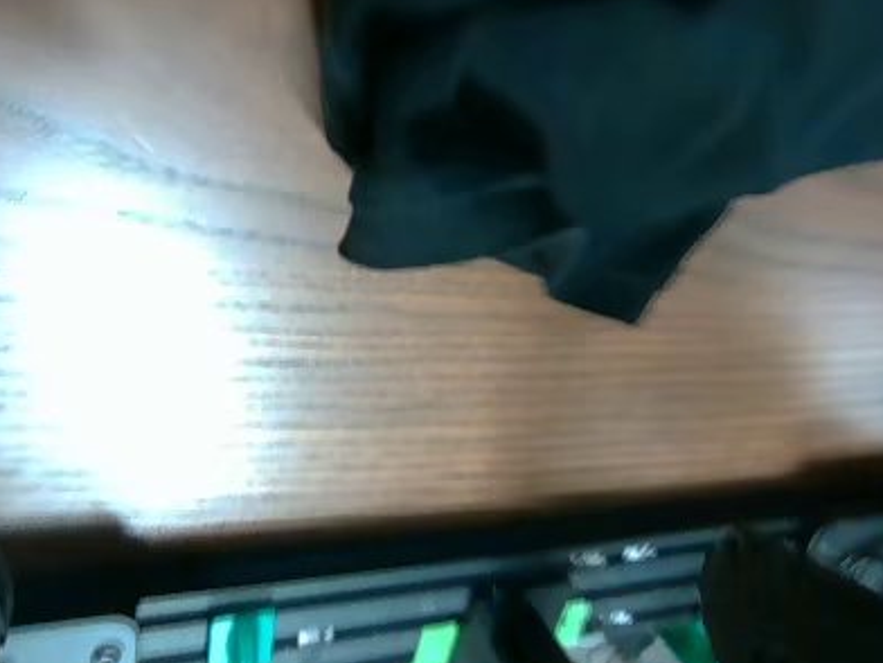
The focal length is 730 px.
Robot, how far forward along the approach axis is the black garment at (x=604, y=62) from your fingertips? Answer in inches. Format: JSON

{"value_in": 5.8}

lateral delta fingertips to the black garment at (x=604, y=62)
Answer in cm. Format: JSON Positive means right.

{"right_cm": 7.1}

